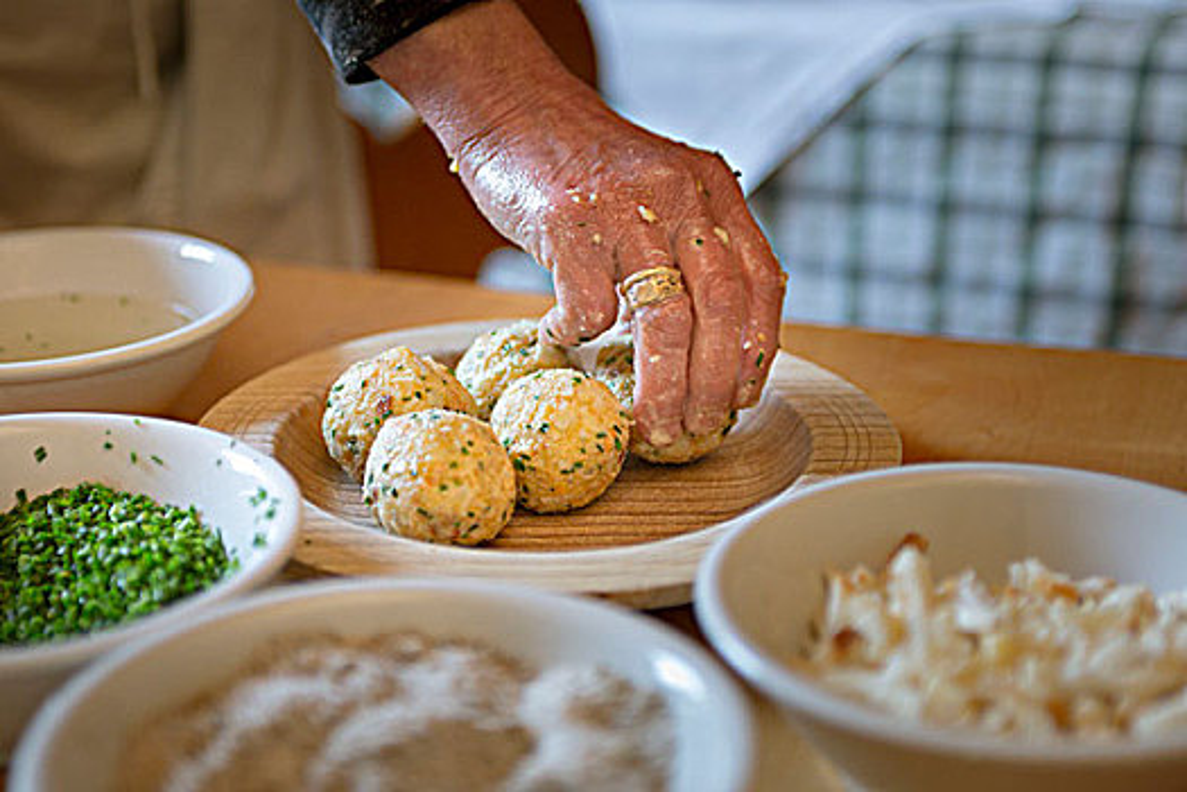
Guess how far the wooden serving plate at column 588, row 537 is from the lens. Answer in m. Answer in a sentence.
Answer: In camera coordinates, the wooden serving plate at column 588, row 537 has a depth of 0.708 m.
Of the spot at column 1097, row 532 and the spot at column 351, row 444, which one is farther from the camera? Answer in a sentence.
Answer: For the spot at column 351, row 444 versus the spot at column 1097, row 532, the deeper object is the spot at column 351, row 444.
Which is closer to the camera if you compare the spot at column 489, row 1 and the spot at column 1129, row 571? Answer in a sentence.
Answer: In this photo, of the spot at column 489, row 1 and the spot at column 1129, row 571, the one closer to the camera is the spot at column 1129, row 571.
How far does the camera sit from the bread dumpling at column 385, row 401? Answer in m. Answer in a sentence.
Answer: The z-distance from the camera to the bread dumpling at column 385, row 401 is 0.727 m.
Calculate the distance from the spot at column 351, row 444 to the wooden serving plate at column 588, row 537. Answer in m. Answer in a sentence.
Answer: The wooden serving plate at column 588, row 537 lies at a distance from the spot at column 351, row 444 of about 0.101 m.
